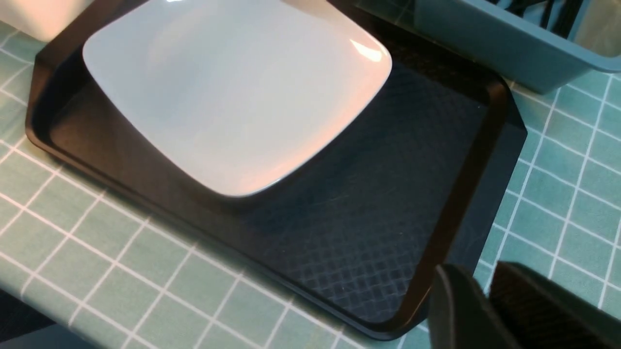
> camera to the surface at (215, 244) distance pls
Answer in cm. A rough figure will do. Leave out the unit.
37
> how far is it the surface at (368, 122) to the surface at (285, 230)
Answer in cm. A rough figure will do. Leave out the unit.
14
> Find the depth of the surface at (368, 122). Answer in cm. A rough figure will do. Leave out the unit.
44
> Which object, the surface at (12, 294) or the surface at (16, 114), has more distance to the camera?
surface at (16, 114)
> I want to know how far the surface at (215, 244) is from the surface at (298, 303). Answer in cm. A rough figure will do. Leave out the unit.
9
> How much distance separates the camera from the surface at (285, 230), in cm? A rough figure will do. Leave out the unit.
39
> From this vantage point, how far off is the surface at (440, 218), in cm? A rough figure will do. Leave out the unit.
41
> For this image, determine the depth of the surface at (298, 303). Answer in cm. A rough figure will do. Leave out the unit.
37
